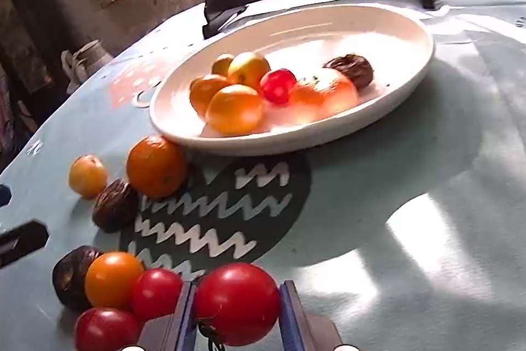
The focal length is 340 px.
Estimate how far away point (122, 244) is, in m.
0.234
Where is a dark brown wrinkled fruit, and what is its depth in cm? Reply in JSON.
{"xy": [68, 275], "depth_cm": 19.7}
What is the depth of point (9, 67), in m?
1.497
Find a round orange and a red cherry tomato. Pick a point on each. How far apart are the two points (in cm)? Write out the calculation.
Round orange: pixel (156, 162), depth ≈ 22.8 cm
Red cherry tomato: pixel (237, 300), depth ≈ 10.9 cm
Offset across the image ≈ 8.5 cm
Depth offset = 22.8 − 10.9 = 11.9 cm
Total distance = √(offset across the image² + depth offset²) = √(8.5² + 11.9²) = 14.6 cm
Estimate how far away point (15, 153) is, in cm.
166.9
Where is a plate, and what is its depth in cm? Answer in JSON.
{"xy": [300, 39], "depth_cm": 34.1}
